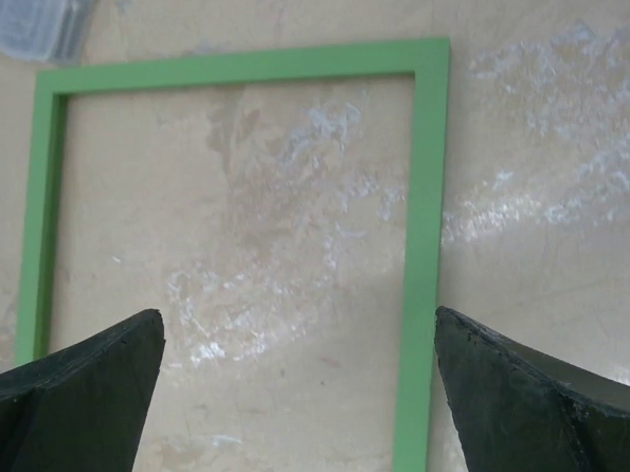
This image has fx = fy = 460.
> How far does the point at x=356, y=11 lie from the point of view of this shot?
32.2 centimetres
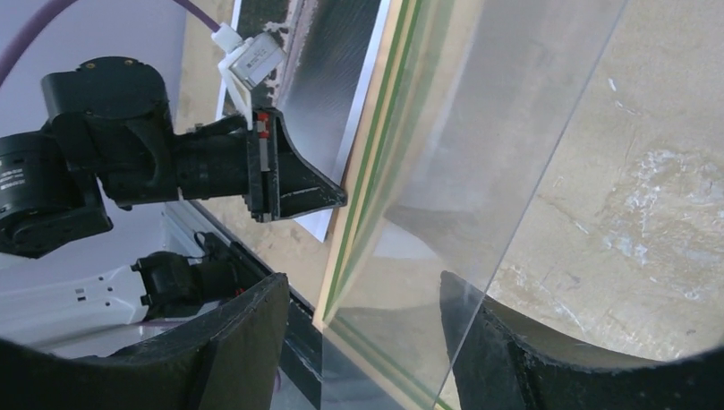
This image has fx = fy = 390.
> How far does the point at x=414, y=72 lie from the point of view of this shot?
36.4 centimetres
